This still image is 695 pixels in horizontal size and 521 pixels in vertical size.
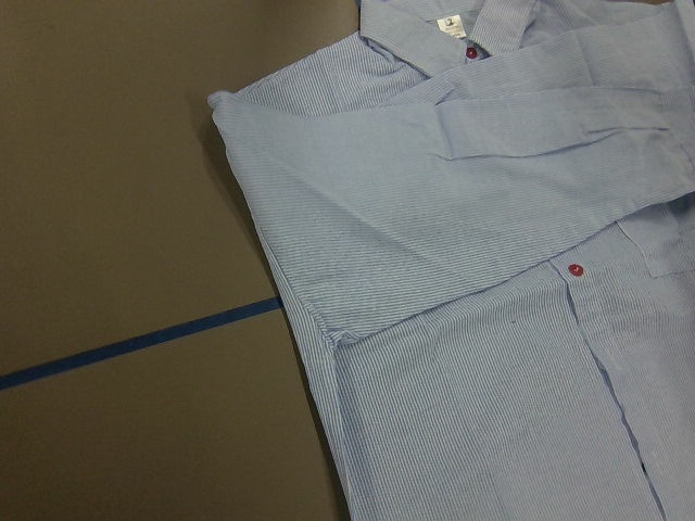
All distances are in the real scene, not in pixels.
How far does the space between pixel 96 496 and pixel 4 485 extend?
0.06 m

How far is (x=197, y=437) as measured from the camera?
0.37 meters

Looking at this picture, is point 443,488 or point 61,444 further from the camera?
point 443,488

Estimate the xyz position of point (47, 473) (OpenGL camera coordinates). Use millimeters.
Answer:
(-210, -147, -351)

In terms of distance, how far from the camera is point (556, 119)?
0.49 m

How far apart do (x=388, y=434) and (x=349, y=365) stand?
6.2 centimetres

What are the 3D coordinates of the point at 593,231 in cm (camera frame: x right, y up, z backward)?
(23.0, 3.0, -47.4)

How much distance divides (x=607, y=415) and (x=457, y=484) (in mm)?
151

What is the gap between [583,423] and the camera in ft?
1.42

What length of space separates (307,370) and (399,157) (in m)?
0.20

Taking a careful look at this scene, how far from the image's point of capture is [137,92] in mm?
428

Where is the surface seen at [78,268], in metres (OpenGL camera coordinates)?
(-0.206, -0.004, -0.386)

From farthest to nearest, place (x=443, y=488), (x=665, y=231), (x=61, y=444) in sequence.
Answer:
(x=665, y=231), (x=443, y=488), (x=61, y=444)

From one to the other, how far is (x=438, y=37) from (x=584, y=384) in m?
0.35

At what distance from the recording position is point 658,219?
0.49m

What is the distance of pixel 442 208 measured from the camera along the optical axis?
0.45m

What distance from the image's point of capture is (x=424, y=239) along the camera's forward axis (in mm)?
440

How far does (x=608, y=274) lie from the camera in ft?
1.53

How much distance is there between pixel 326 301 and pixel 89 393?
0.19 m

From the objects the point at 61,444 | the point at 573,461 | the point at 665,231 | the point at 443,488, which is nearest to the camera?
the point at 61,444

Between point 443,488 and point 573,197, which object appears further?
point 573,197

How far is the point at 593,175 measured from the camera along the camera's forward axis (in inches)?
19.20

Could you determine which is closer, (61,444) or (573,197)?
(61,444)
